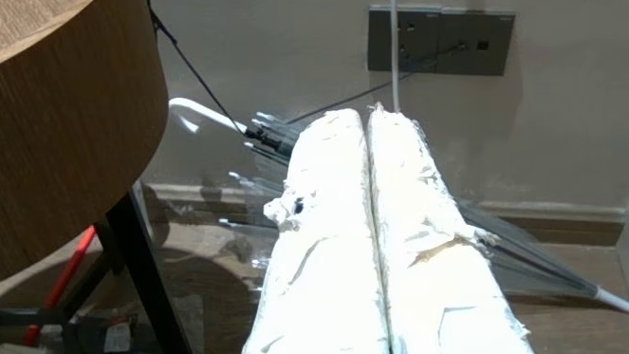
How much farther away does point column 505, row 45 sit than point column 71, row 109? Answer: About 0.349 metres
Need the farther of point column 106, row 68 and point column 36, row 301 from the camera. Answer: Point column 36, row 301
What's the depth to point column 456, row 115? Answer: About 0.846 metres
